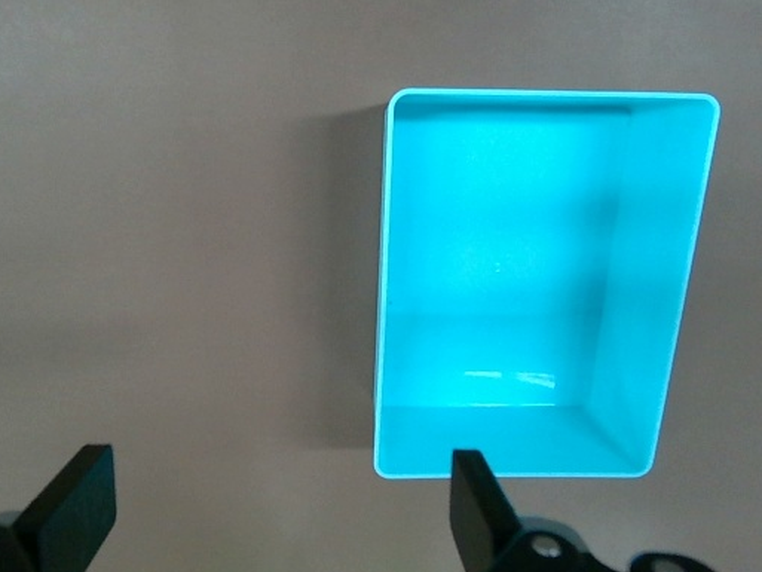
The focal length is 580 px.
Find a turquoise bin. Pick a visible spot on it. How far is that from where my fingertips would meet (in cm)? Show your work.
Where the fingertips would meet: pixel (288, 461), depth ≈ 16.4 cm
Turquoise bin: pixel (541, 211), depth ≈ 52.8 cm
Forward = object depth − fingertip depth = 52.8 − 16.4 = 36.4 cm
Right of the fingertips ≈ 20.9 cm
Down from the fingertips ≈ -9.7 cm
Distance = √(forward² + right² + down²) = √(36.4² + 20.9² + (-9.7)²) = 43.1 cm
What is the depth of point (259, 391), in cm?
57.4
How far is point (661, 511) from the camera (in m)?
0.618
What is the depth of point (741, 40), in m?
0.488
